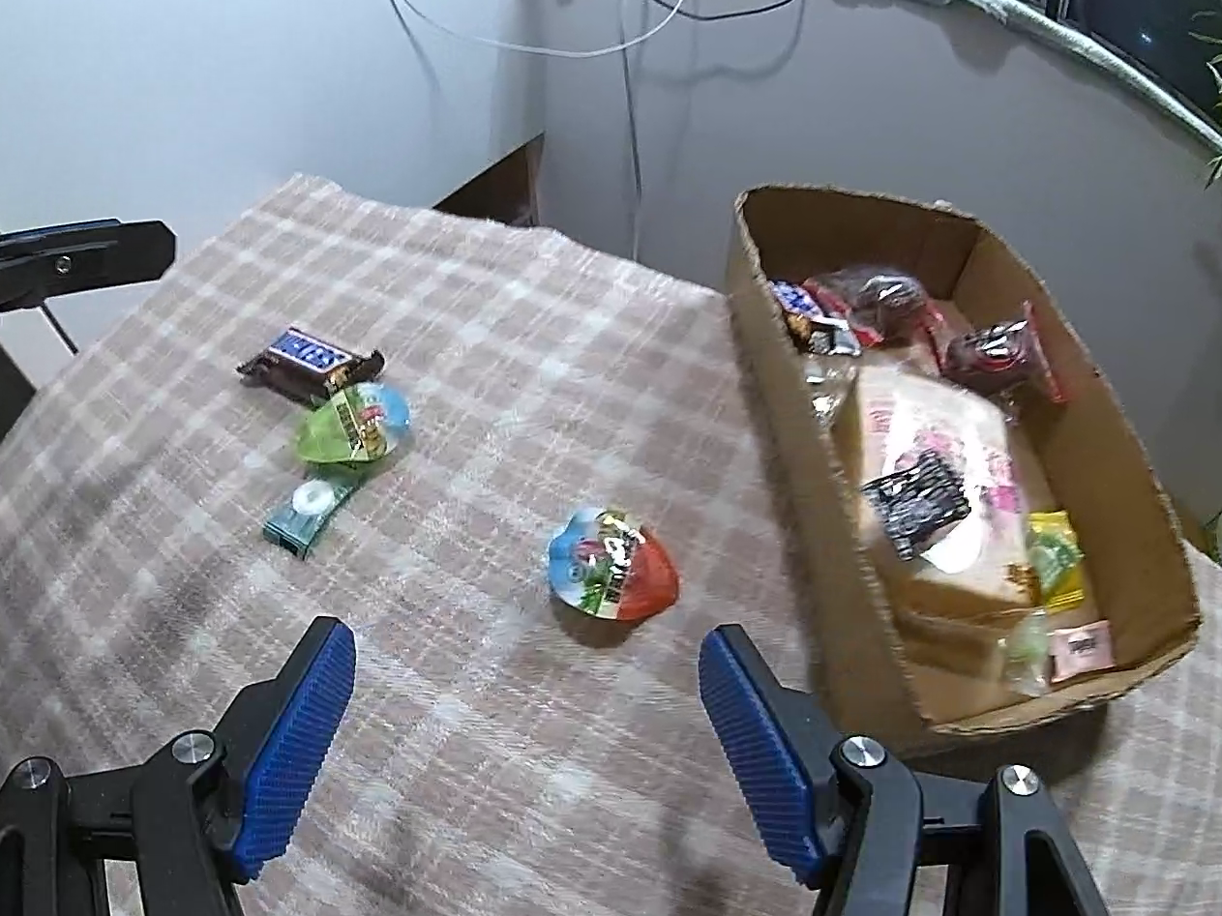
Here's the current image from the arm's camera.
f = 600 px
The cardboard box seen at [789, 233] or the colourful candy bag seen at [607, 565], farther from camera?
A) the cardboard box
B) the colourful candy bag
A) the cardboard box
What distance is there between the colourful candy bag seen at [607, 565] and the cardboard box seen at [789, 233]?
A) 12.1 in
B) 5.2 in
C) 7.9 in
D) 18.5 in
C) 7.9 in
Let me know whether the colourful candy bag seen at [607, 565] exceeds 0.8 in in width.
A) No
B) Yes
B) Yes
